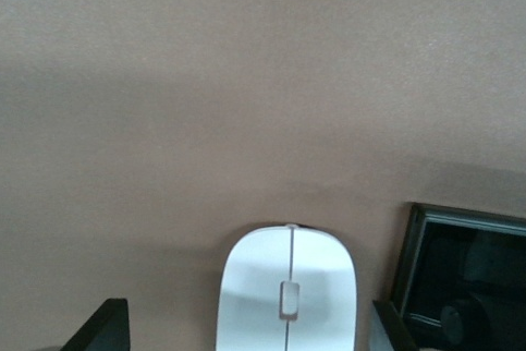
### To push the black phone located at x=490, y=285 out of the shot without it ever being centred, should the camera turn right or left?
Left.

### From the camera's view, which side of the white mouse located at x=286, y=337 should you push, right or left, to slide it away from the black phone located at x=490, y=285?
Right.

